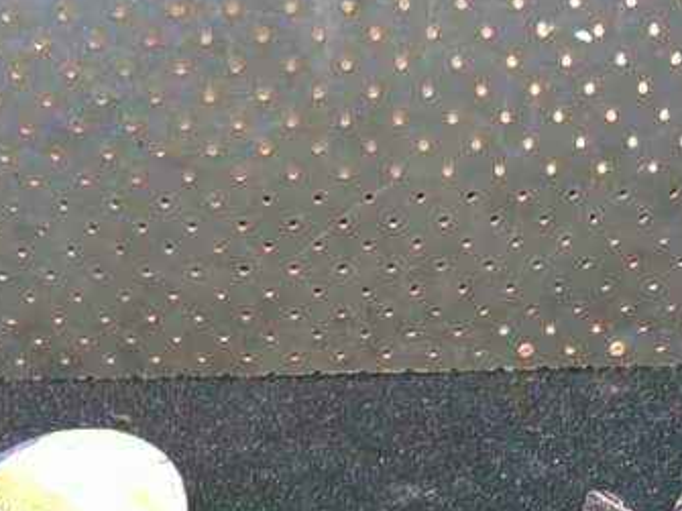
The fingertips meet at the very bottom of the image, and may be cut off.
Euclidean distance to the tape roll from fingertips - 20.7 cm
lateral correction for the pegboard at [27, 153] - left
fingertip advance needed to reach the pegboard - 25.2 cm
